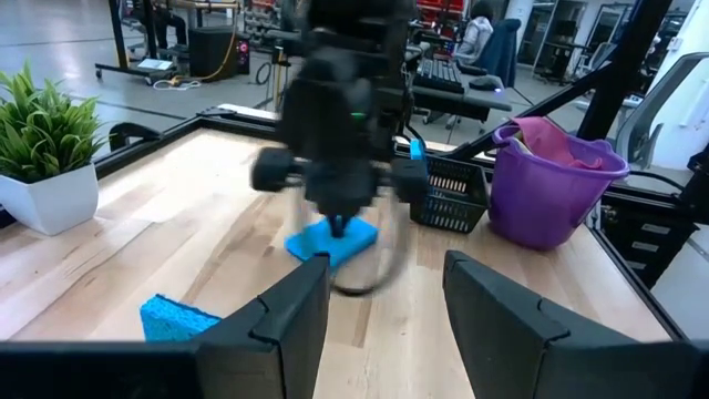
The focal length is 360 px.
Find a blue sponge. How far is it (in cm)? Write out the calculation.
Pixel: (175, 321)
Opposite edges: (141, 318), (218, 318)
Size in pixels = 218 − 141 = 77 px
True size ≈ 5.3 cm
Depth = focal length × true size / size in pixels = 360 × 5.3 / 77 = 24.8 cm
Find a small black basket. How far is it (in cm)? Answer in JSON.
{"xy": [451, 210], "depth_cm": 48.6}
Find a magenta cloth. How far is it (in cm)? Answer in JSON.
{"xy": [545, 137], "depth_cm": 50.8}
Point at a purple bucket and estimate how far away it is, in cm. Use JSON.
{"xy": [545, 195], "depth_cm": 44.0}
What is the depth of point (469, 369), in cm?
8.9
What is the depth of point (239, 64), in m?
4.656
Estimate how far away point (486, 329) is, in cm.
7.9
